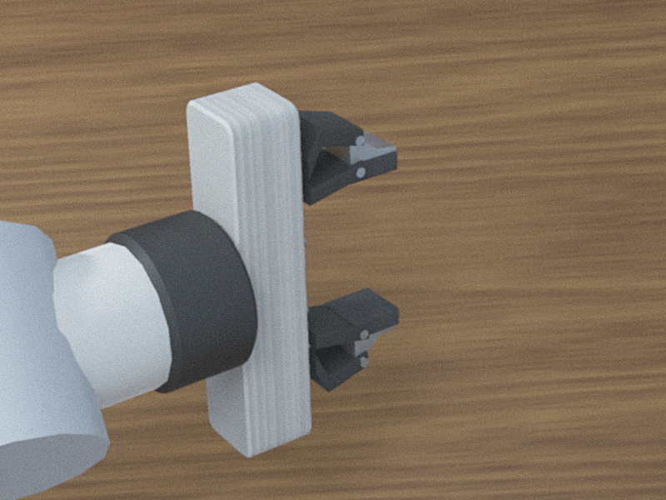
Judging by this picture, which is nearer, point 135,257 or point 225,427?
point 135,257

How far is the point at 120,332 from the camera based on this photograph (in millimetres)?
675

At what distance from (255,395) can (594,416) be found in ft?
0.827

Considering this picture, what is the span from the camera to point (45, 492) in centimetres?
89.9

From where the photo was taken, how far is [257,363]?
29.03 inches

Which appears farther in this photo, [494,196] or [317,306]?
[494,196]

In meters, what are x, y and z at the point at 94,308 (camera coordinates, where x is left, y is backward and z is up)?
(0.094, -0.672, -0.023)

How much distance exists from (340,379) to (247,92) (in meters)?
0.147

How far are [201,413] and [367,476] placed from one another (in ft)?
0.314

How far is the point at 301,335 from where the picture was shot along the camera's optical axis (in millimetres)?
746

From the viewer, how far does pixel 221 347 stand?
70.0 centimetres

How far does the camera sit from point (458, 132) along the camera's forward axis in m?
0.980

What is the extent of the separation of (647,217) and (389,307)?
242mm

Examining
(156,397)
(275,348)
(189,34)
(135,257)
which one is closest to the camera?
(135,257)

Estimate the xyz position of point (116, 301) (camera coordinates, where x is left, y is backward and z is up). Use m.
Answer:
(0.087, -0.677, -0.020)

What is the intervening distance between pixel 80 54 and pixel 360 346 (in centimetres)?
30.9

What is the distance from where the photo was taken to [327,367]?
778mm

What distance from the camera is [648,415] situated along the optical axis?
0.923 m

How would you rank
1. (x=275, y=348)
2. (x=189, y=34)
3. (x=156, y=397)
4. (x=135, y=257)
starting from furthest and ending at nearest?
(x=189, y=34), (x=156, y=397), (x=275, y=348), (x=135, y=257)

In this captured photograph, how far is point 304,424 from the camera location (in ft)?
2.518

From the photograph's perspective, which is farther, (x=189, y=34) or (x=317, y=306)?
(x=189, y=34)

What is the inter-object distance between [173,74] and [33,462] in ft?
1.240

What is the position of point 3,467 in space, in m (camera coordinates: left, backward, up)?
(0.127, -0.654, -0.084)
